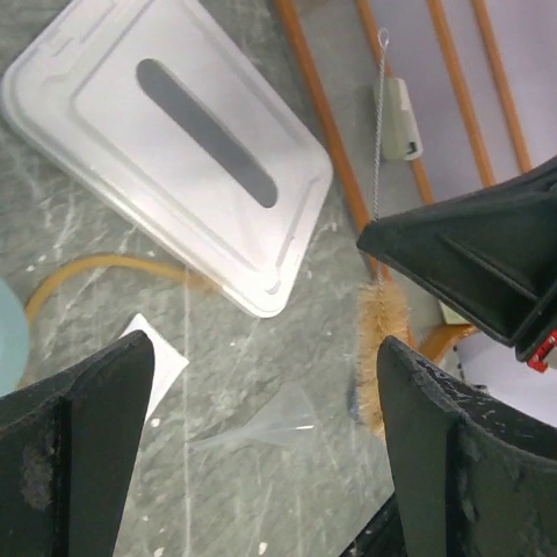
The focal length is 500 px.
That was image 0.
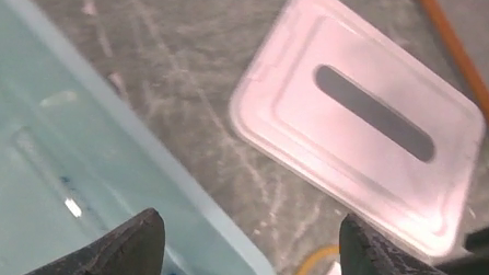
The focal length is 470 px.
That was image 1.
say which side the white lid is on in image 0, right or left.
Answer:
left
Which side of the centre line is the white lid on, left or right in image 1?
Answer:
right
